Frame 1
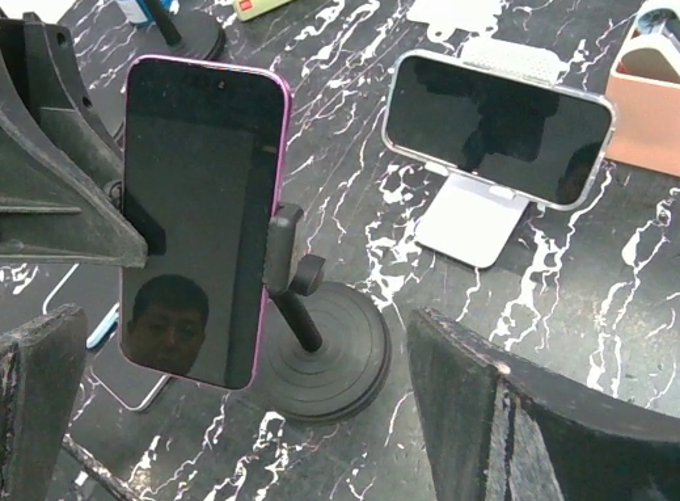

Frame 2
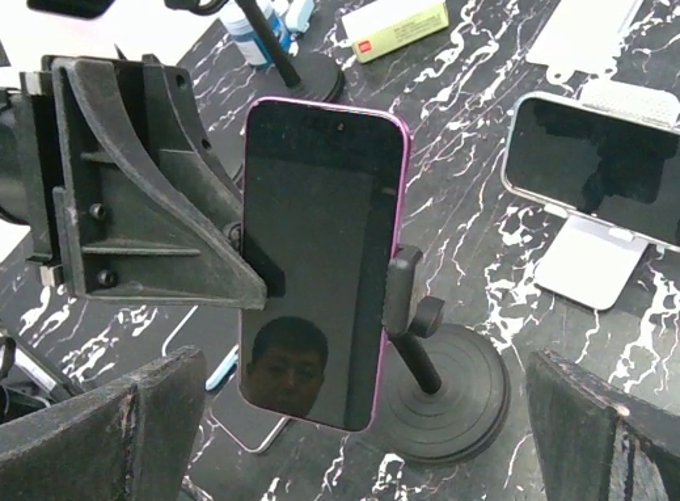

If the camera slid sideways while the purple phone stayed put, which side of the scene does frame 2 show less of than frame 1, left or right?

Right

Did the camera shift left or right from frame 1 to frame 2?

Left

